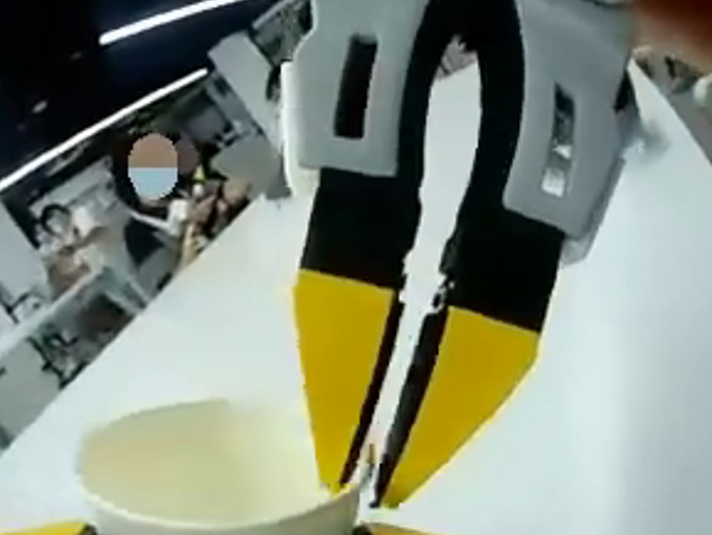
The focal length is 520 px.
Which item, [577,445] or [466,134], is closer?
[577,445]

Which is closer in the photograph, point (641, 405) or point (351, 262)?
point (351, 262)

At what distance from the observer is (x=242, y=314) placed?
79.3 centimetres

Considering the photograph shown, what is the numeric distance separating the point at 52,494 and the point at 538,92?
2.347ft

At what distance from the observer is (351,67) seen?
12.0 centimetres

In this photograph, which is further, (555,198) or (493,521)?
(493,521)

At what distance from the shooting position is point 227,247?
1267 mm

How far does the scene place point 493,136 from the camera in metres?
0.123

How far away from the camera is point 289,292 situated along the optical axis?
30.27 inches

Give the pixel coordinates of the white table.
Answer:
(683, 489)

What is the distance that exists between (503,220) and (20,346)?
3.146m

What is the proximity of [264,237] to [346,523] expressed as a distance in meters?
1.051

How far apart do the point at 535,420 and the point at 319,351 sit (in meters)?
0.256

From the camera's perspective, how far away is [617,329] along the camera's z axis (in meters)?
0.347

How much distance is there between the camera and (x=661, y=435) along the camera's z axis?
0.830 feet

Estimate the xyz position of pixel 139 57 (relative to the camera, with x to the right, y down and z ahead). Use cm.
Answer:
(-210.0, -217.7, 468.1)

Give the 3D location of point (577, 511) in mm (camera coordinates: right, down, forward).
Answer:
(128, 127, 245)

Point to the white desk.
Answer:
[683, 415]

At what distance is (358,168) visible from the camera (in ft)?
0.393
